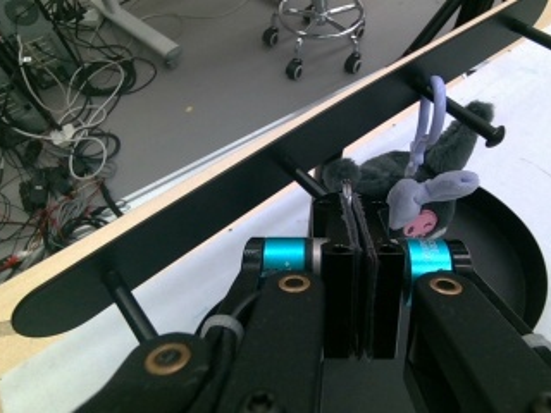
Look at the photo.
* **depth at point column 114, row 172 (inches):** 47.5
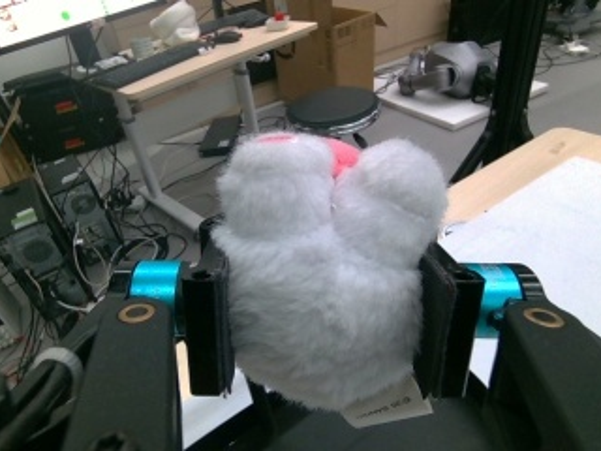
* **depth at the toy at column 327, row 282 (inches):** 3.2
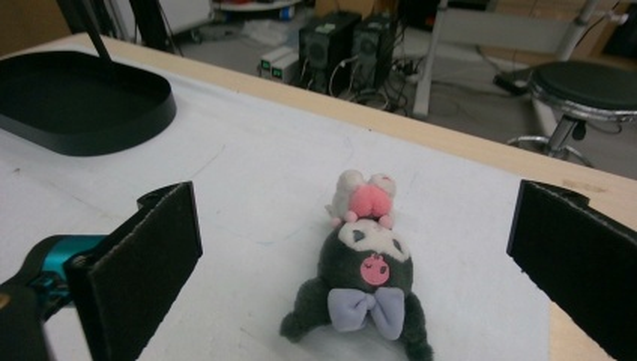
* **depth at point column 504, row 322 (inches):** 8.8
